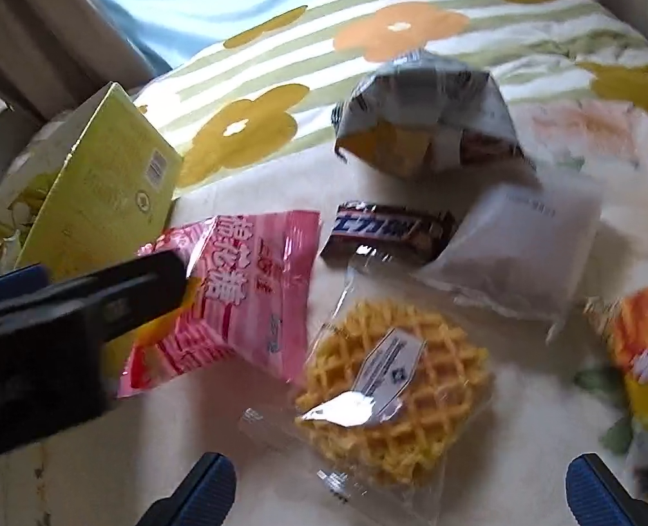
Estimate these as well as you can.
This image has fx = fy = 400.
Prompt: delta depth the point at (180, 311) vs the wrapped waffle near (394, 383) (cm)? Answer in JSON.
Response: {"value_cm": 2.9}

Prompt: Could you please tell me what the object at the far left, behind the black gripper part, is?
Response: It is a yellow-green box with a barcode on its side.

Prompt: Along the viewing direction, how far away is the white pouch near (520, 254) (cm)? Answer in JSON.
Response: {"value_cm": 16.9}

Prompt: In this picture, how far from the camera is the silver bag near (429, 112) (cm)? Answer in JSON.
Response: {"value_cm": 20.0}

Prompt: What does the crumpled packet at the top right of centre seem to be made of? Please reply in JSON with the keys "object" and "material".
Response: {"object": "crumpled silver packet", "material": "foil-like plastic film"}

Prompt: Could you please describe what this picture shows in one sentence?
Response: Several packaged snacks and a yellow-green box lie on a pale surface in front of flower-patterned fabric, with parts of a gripper visible at the edges.

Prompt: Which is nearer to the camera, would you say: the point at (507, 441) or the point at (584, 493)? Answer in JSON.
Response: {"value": "point at (584, 493)"}

